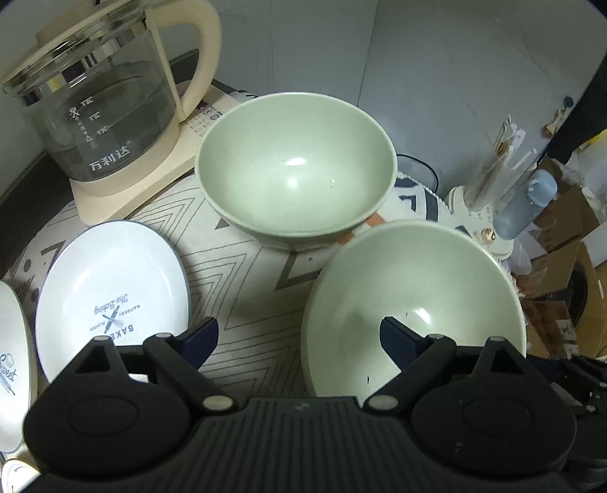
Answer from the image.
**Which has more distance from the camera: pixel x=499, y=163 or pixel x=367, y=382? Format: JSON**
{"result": "pixel x=499, y=163"}

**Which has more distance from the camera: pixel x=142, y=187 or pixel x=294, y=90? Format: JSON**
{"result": "pixel x=294, y=90"}

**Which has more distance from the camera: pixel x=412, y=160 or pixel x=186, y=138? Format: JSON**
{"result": "pixel x=412, y=160"}

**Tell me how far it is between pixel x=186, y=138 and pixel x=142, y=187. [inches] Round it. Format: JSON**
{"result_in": 3}

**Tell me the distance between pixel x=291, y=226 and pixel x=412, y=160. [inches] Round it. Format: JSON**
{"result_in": 32}

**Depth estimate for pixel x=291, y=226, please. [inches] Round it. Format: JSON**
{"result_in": 10}

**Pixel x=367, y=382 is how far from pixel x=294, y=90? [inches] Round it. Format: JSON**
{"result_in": 26}

